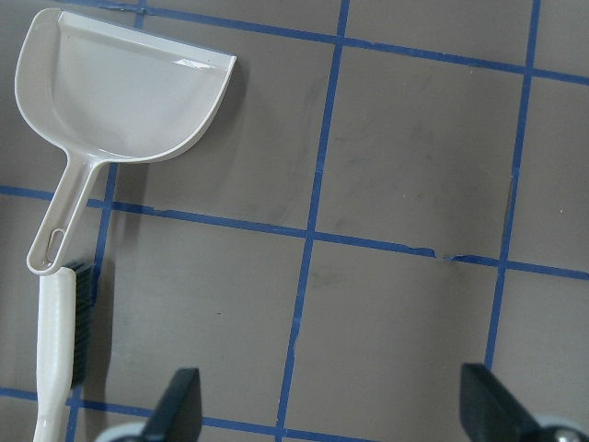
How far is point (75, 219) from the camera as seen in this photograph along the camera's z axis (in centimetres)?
44.7

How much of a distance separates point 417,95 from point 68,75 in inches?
16.58

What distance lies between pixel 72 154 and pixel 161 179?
9.8 centimetres

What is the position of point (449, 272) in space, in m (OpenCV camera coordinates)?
(0.181, 0.065, 0.514)

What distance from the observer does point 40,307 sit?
456mm

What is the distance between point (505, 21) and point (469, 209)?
236 millimetres

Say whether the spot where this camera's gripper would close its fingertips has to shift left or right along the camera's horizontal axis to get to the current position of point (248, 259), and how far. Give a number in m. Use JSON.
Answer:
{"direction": "left", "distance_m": 0.073}

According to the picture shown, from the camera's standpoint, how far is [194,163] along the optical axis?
0.511 metres

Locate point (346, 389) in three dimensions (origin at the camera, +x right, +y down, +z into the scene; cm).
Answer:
(5.6, 20.5, 51.0)

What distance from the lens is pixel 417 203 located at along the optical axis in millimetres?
515

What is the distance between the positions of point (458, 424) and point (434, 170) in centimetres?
30.7

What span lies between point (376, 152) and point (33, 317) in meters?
0.454

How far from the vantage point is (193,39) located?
513 millimetres

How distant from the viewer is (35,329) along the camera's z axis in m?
0.503

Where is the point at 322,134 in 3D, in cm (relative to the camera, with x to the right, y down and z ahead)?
(2.7, -10.0, 51.4)

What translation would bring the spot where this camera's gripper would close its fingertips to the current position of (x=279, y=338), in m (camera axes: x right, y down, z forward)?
(-0.036, 0.084, 0.349)

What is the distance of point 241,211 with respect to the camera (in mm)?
510

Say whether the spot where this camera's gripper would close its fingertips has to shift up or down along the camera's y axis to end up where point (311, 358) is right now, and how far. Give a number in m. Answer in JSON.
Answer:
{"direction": "down", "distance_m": 0.108}

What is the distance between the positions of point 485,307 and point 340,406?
212 millimetres

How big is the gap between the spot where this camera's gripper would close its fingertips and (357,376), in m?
0.378

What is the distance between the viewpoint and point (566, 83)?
20.48 inches

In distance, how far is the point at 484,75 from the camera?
1.701ft
